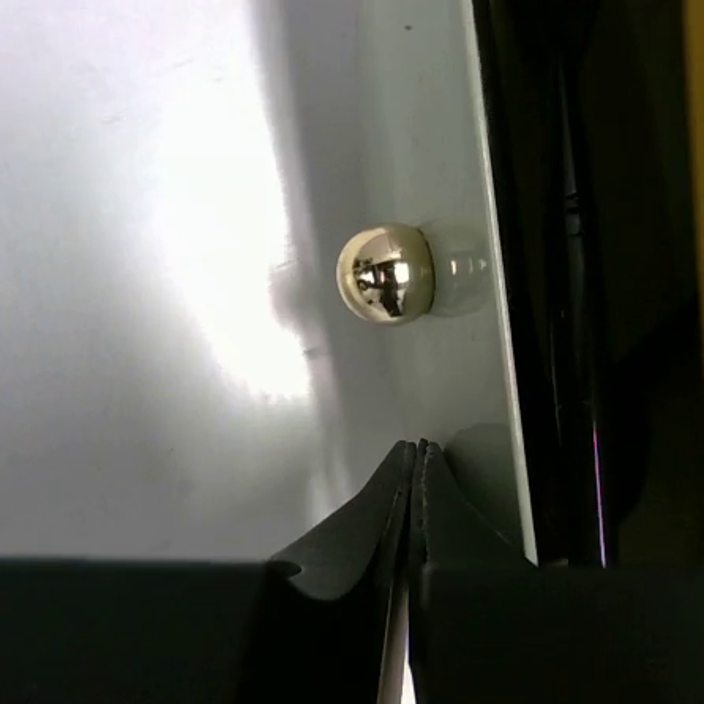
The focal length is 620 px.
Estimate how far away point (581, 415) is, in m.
0.133
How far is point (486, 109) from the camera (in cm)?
12.1
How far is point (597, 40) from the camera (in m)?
0.122
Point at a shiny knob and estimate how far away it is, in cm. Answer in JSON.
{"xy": [384, 267], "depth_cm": 13.2}
